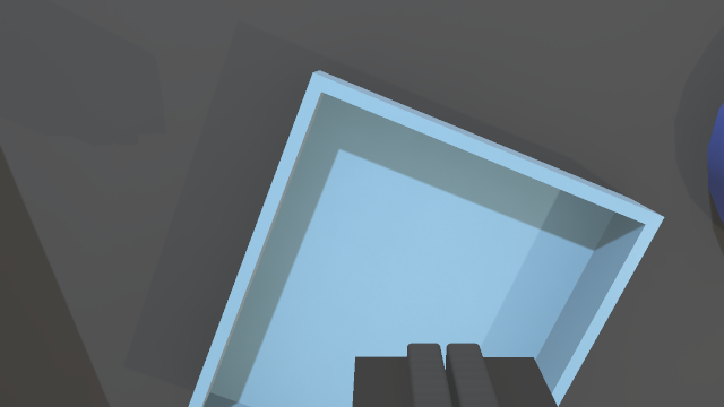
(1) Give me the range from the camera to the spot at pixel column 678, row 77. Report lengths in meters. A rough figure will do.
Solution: 0.14 meters
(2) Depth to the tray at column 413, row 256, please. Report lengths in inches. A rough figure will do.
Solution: 6 inches
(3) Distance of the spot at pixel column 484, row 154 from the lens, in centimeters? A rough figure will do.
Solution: 12 centimeters
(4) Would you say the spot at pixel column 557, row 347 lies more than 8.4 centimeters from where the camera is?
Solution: Yep
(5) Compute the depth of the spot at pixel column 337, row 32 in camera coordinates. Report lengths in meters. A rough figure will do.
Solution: 0.14 meters
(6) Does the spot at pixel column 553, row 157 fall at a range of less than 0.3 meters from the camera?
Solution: Yep
